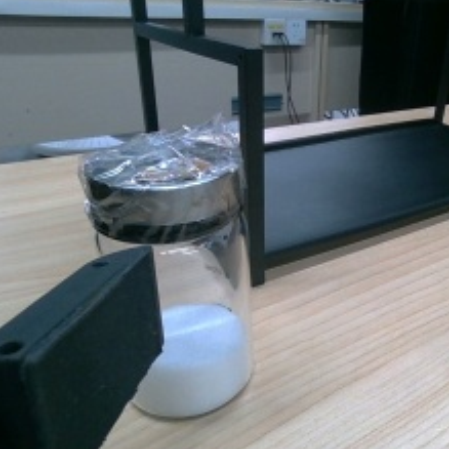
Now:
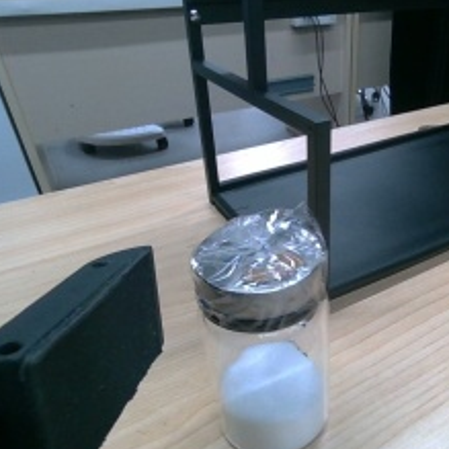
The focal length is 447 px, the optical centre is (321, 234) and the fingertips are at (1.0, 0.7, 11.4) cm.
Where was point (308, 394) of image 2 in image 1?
[228, 347]
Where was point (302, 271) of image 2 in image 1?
[209, 175]
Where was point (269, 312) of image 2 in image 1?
[166, 217]
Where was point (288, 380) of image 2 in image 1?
[205, 331]
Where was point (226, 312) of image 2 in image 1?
[115, 216]
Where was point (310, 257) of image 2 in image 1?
[220, 161]
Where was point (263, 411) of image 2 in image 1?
[173, 364]
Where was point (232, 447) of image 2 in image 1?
[136, 408]
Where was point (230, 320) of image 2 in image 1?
[121, 227]
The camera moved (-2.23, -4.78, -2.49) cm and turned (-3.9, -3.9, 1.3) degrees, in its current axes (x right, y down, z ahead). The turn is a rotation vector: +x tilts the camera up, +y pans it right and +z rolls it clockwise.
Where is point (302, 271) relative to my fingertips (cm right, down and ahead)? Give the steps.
Same point in image 1: (209, 175)
Lens distortion: small
With the camera's turn undone = (209, 175) rotated by (3.9, 3.9, -1.3) degrees = (238, 147)
Disparity in y = 147 - 271 = -124 px
Pixels from centre = 147 - 234 = -87 px
Depth = (focal length * move down - pixels from centre * move ahead) / disparity = (447 * (-4.78) - (-87) * (-2.49)) / (-124) = (-2136.66 - 216.63) / (-124) = -2353.29 / (-124) = 19.0 cm
Right of the camera = (x - centre x) * depth / focal length = (302 - 321) * 19.0 / 447 = -0.8 cm
Down from the camera = (y - centre y) * depth / focal length = (271 - 234) * 19.0 / 447 = 1.6 cm
From the fingertips = (right, down, depth) - fingertips = (-0.8, 1.6, 19.0) - (1.0, 0.7, 11.4) = (-1.8, 0.9, 7.6) cm
Between the fingers? no
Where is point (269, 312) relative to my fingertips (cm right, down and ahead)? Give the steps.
Same point in image 1: (166, 217)
Lens distortion: small
With the camera's turn undone = (166, 217) rotated by (3.9, 3.9, -1.3) degrees = (198, 190)
Disparity in y = 190 - 312 = -122 px
Pixels from centre = 190 - 234 = -44 px
Depth = (focal length * move down - pixels from centre * move ahead) / disparity = (447 * (-4.78) - (-44) * (-2.49)) / (-122) = (-2136.66 - 109.56) / (-122) = -2246.22 / (-122) = 18.4 cm
Right of the camera = (x - centre x) * depth / focal length = (269 - 321) * 18.4 / 447 = -2.1 cm
Down from the camera = (y - centre y) * depth / focal length = (312 - 234) * 18.4 / 447 = 3.2 cm
From the fingertips = (right, down, depth) - fingertips = (-2.1, 3.2, 18.4) - (1.0, 0.7, 11.4) = (-3.1, 2.5, 7.0) cm
Between the fingers? no
